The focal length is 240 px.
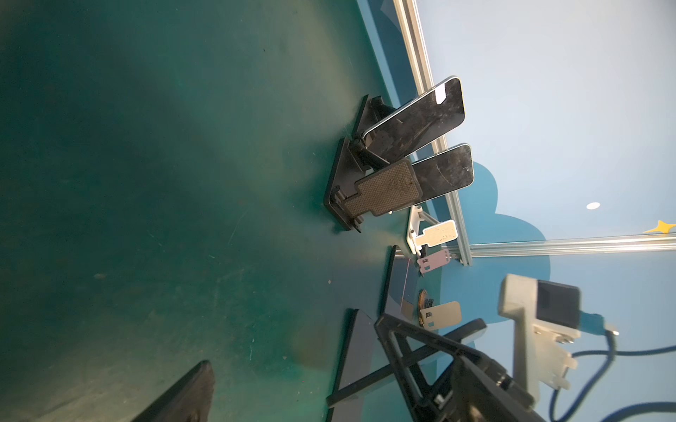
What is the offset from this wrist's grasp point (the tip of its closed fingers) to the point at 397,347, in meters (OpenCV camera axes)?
(0.051, 0.037, 0.094)

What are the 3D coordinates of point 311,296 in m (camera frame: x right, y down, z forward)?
(-0.024, 0.069, 0.256)

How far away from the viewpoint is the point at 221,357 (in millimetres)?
172

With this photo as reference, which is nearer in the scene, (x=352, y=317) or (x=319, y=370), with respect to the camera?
(x=319, y=370)

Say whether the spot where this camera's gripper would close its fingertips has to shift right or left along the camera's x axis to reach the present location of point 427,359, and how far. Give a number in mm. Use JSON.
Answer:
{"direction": "right", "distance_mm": 73}

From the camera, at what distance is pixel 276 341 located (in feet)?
0.70

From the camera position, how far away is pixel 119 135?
132mm

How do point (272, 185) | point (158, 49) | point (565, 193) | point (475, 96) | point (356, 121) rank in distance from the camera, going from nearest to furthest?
point (158, 49), point (272, 185), point (356, 121), point (475, 96), point (565, 193)

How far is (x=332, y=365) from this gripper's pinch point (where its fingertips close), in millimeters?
210

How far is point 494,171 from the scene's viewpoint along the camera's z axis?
64.7 cm

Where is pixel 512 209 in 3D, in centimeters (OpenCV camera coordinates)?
(55.3, -5.8, 73.1)

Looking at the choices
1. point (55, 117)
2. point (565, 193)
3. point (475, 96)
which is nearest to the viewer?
point (55, 117)

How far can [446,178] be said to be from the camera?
390 millimetres

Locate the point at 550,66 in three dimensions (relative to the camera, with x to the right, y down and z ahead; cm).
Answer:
(40.9, -28.8, 44.8)

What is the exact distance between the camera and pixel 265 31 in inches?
8.95

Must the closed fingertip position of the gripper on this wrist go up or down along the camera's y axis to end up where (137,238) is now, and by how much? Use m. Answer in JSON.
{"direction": "up", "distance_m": 0.046}

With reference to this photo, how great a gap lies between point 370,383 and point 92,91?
25.5 cm

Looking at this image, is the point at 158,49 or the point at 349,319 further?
the point at 349,319

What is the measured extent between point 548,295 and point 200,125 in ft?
0.93

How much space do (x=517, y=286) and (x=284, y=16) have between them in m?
0.33

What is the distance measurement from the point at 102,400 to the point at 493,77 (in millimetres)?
680

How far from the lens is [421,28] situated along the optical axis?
0.42 m

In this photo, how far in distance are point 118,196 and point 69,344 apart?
7.1 cm

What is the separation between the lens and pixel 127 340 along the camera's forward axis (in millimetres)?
129

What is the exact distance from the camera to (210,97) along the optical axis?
0.18 metres

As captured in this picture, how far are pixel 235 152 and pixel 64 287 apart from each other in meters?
0.12

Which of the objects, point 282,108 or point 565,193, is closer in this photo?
point 282,108
